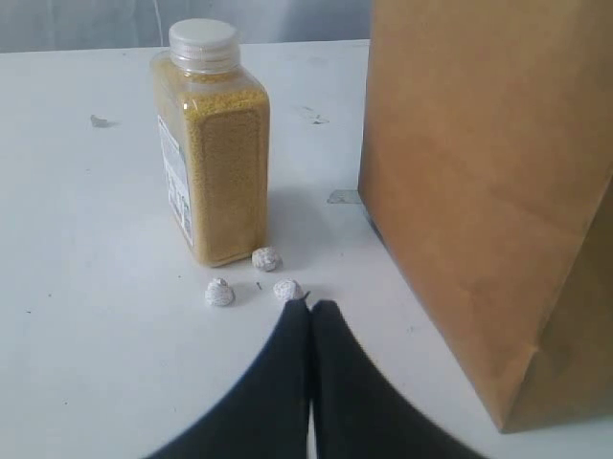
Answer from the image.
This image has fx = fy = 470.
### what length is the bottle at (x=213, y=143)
16.0 centimeters.

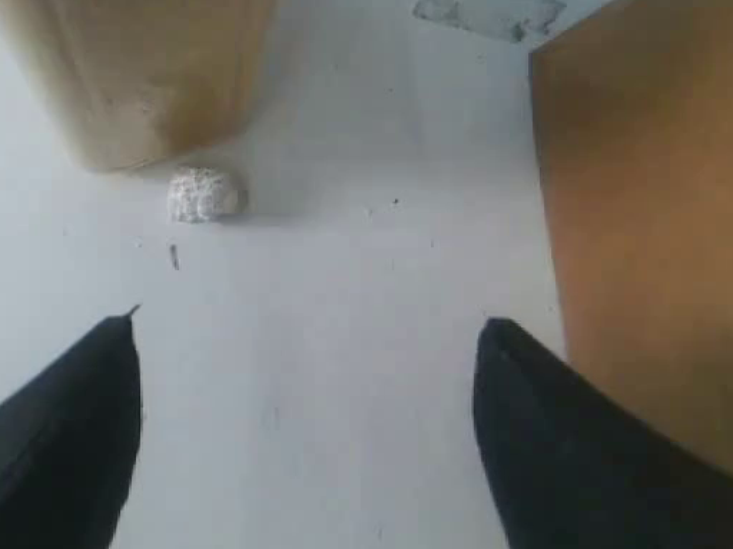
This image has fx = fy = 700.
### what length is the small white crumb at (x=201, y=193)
2.3 centimeters.

